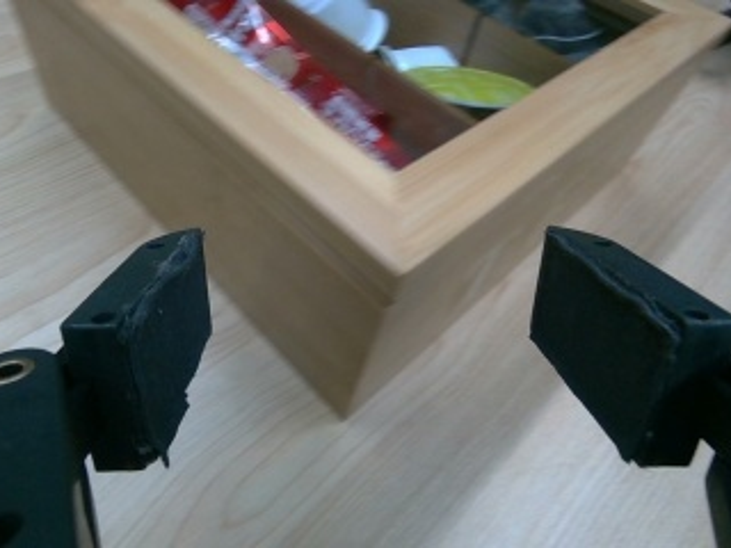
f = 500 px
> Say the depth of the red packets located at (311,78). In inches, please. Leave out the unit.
7.6
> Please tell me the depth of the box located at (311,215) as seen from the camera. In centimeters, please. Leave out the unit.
12.5
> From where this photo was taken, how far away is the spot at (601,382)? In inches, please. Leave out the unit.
3.4
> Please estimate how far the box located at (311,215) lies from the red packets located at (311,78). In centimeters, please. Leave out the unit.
9.2
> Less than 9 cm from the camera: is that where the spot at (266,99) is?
No
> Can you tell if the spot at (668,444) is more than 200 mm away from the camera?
No
